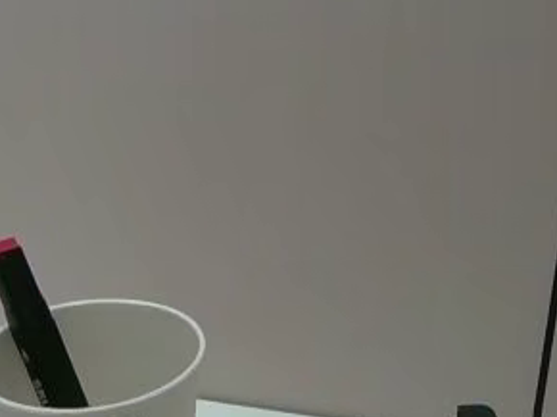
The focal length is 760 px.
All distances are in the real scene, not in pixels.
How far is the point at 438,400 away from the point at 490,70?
189mm

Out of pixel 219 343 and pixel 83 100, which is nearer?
pixel 83 100

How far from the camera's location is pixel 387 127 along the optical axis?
380mm

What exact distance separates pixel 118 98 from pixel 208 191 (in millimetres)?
69

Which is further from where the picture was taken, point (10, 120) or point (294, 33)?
point (10, 120)

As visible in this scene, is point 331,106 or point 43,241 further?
point 43,241

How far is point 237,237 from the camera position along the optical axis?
422mm

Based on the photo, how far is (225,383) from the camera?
1.512 feet

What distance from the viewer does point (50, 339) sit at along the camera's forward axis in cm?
30.8

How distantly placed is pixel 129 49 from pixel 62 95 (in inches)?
1.95

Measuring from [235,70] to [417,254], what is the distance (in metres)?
0.136

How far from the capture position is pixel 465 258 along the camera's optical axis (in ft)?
1.297

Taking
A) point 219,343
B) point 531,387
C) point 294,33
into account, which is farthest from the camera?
point 219,343

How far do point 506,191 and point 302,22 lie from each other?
131 mm

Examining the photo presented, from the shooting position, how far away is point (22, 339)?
30.5 cm

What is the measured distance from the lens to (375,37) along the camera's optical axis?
14.37 inches

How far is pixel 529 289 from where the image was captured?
0.393 metres

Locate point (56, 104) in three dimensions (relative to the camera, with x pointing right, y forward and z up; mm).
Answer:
(-122, 419, 57)

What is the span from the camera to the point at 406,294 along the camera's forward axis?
41.1cm

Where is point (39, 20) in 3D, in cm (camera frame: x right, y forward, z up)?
(-12.7, 40.3, 10.0)

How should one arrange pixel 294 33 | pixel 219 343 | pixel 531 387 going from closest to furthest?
pixel 294 33
pixel 531 387
pixel 219 343

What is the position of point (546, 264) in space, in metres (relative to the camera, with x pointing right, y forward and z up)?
(0.137, 0.386, -0.029)

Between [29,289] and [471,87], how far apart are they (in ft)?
0.726
